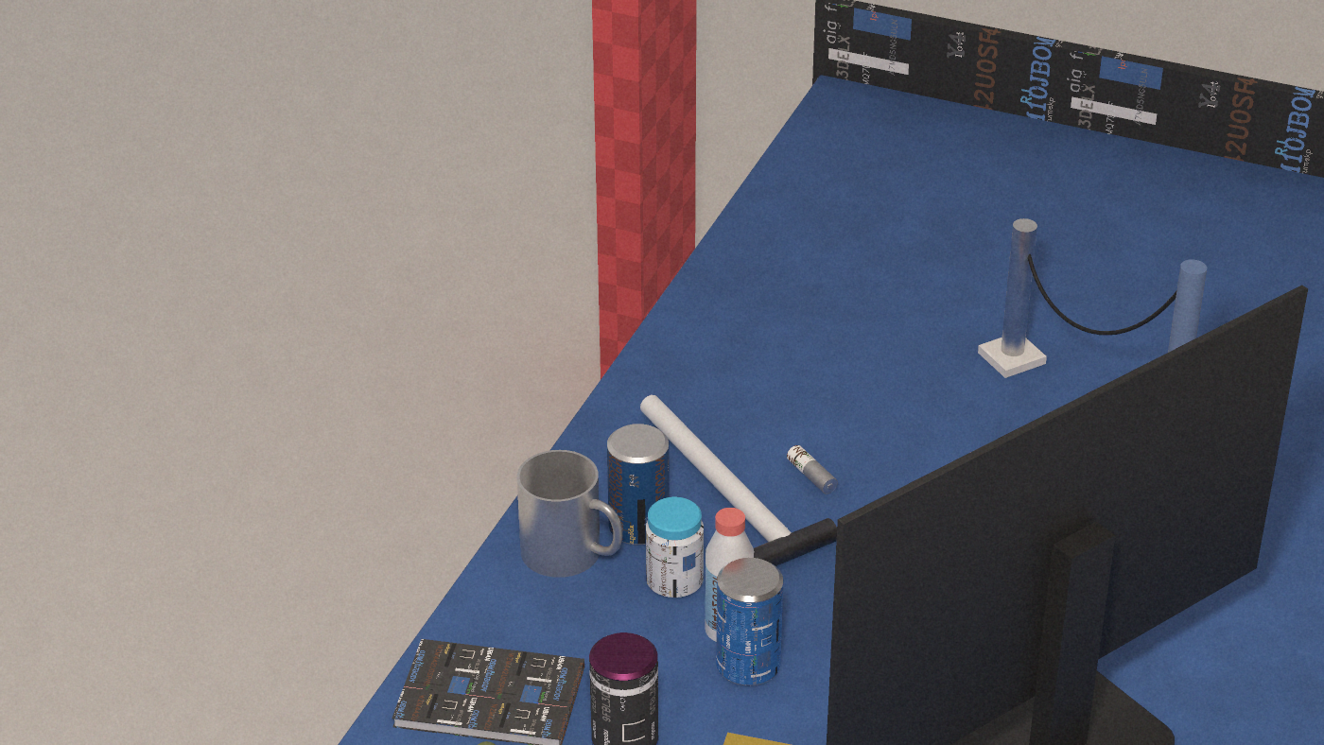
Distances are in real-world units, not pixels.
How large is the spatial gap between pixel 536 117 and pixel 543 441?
103.6 centimetres

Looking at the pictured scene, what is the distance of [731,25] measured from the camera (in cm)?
530.7

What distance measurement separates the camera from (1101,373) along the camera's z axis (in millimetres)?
2971

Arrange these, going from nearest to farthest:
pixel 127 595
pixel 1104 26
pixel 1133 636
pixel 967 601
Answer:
pixel 967 601 → pixel 1133 636 → pixel 127 595 → pixel 1104 26

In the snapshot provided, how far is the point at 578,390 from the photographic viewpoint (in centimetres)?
429.9

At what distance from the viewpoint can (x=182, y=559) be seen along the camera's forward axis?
155.75 inches

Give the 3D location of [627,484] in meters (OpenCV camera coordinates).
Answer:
(-0.037, 0.119, 2.674)

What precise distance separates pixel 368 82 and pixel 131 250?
2.338 ft

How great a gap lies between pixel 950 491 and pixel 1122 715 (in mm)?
469

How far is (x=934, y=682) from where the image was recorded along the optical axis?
2298 millimetres

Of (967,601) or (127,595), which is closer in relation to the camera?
(967,601)

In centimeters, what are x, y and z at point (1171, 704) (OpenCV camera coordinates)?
(51.2, 33.4, 253.1)

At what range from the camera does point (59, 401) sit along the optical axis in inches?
168.56

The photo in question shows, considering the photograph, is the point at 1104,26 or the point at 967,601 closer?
the point at 967,601

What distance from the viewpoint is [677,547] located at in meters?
2.611

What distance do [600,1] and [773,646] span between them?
1491 millimetres

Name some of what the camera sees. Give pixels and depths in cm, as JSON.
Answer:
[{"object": "mug", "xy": [562, 513], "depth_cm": 263.4}]

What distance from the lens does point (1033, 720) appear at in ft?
7.991
